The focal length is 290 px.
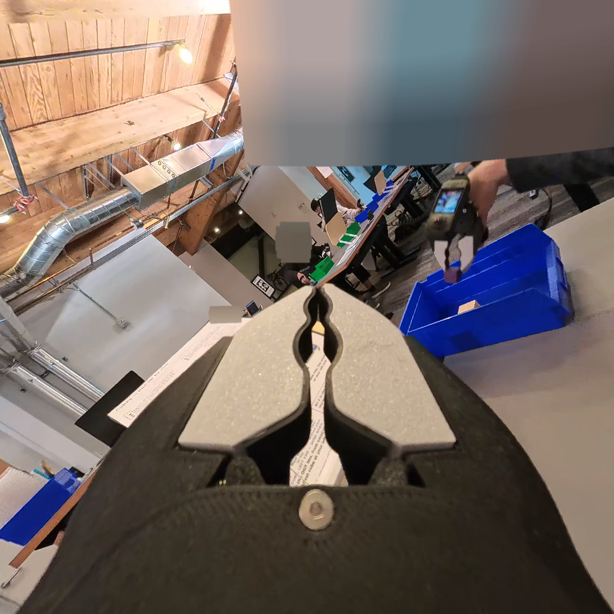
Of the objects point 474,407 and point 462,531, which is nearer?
point 462,531

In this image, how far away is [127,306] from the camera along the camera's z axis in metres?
4.231

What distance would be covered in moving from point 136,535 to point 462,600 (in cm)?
5.0

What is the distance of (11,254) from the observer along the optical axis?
3.231 meters

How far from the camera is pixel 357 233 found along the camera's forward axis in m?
3.242

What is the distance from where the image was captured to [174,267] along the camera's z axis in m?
4.797

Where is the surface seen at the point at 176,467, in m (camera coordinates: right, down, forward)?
(-0.027, 0.033, 0.059)

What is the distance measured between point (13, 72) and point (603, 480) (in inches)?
145.75

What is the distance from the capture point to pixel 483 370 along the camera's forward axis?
20.20 inches

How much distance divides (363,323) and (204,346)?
565 millimetres

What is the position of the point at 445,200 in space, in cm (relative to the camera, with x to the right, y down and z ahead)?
(23.1, -17.7, 46.6)

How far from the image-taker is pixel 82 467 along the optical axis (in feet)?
9.612

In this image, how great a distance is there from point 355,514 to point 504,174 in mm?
572

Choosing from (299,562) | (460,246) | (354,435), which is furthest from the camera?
(460,246)

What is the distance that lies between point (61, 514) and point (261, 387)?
5.091 ft

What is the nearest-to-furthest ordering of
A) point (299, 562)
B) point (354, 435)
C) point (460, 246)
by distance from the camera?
point (299, 562), point (354, 435), point (460, 246)

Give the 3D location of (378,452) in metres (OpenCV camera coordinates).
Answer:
(0.016, 0.033, 0.063)

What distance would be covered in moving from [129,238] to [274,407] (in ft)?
17.016

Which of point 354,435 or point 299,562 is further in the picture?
point 354,435

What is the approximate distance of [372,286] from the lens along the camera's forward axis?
11.319 feet

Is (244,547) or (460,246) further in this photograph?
(460,246)

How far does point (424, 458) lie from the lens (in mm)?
59

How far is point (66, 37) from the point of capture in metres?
2.316
